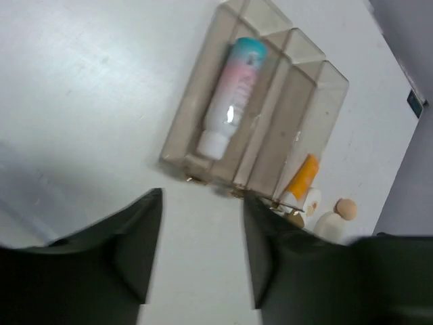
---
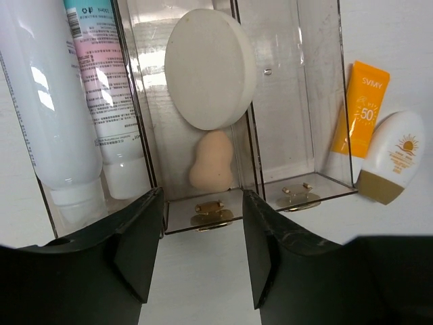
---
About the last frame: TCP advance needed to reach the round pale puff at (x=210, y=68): 4 in
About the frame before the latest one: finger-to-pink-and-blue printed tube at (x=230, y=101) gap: 8 in
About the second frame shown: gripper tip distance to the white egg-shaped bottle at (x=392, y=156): 9 in
